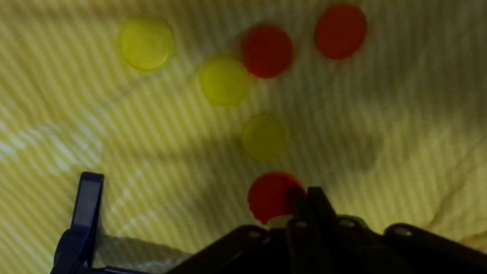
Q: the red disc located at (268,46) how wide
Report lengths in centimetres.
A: 3.2 cm
